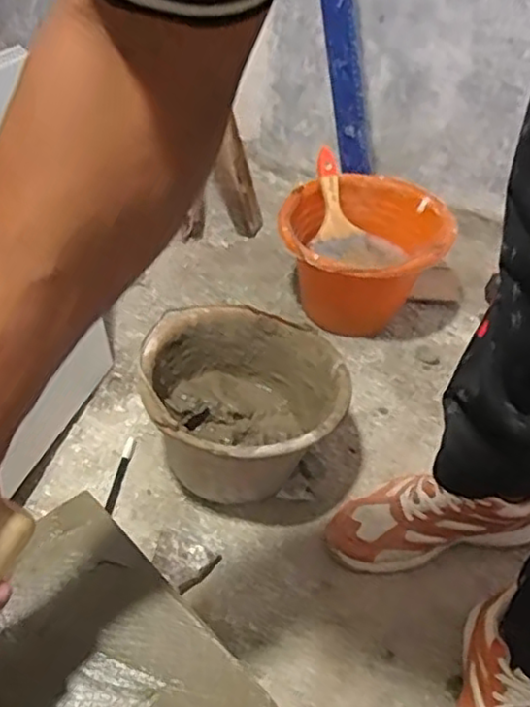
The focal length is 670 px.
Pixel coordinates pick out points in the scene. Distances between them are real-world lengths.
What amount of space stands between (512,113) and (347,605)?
1.00 metres

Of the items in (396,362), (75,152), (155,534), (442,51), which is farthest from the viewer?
(442,51)

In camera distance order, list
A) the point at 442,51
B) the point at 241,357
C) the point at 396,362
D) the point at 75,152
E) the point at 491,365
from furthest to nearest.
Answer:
1. the point at 442,51
2. the point at 396,362
3. the point at 241,357
4. the point at 491,365
5. the point at 75,152

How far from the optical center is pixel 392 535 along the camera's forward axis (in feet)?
2.55

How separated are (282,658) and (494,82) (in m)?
1.09

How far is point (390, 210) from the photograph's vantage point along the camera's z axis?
3.756 feet

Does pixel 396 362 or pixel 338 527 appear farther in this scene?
pixel 396 362

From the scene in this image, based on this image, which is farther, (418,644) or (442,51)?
(442,51)

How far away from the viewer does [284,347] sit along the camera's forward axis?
0.92 meters

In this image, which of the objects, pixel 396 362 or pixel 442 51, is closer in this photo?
pixel 396 362

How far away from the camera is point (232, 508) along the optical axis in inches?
32.41

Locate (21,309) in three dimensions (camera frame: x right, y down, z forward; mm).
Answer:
(-118, -19, 326)

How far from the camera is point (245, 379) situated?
3.035 feet

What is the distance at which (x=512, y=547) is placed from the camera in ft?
2.78

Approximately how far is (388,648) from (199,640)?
1.091 feet

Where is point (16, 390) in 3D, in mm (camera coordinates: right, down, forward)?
(-128, 20, 340)

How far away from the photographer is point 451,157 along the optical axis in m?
1.39

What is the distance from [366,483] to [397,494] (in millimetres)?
79

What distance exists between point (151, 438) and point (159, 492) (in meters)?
0.09

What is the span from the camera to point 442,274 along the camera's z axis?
126.0 cm

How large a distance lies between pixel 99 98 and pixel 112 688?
0.38 m

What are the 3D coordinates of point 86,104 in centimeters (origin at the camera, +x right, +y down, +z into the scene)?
(-7.9, -10.7, 31.4)

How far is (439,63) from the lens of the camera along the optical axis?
4.165ft
